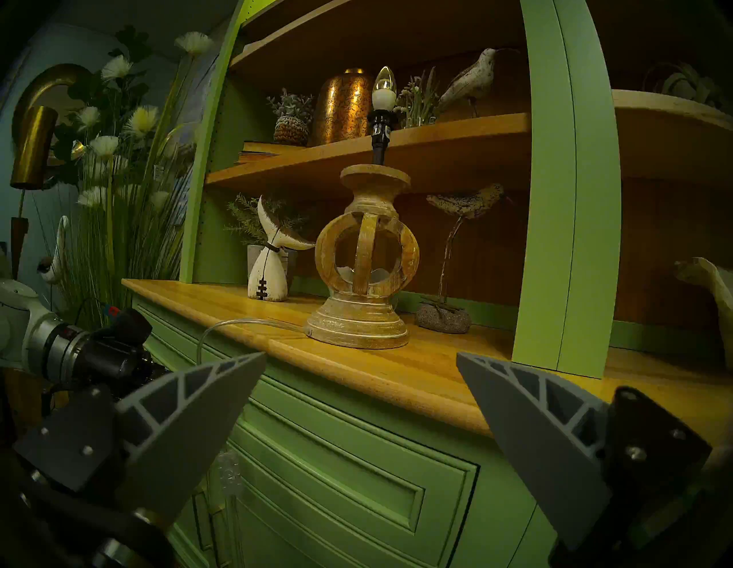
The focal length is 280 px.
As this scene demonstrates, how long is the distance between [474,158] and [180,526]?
1053 millimetres

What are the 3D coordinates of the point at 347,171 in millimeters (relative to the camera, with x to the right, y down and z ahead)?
(-18, -141, 350)

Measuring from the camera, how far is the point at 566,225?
0.288m

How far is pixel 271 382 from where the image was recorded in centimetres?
34.1

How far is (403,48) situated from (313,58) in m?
0.257

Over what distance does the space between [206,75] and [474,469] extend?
6.672ft

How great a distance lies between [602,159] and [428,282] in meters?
0.438

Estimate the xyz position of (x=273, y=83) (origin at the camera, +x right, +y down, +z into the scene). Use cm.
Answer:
(-29.0, -65.3, 83.7)

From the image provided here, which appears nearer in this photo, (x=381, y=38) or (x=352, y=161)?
(x=352, y=161)

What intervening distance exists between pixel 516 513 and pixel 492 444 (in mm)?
65

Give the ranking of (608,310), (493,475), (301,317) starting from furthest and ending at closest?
(301,317), (608,310), (493,475)

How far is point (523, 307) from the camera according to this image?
311 mm

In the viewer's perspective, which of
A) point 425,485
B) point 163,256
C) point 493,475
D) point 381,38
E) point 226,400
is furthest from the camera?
point 163,256

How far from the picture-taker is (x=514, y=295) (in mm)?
552

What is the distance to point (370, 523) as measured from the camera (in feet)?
0.837

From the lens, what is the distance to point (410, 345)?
359mm

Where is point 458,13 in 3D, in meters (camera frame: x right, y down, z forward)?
(0.213, -0.589, 0.496)

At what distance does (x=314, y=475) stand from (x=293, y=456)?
38mm

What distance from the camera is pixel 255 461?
0.359 m

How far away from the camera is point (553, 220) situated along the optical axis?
29.6cm

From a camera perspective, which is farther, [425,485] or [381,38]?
[381,38]

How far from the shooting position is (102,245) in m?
0.940

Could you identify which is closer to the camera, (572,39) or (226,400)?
(226,400)
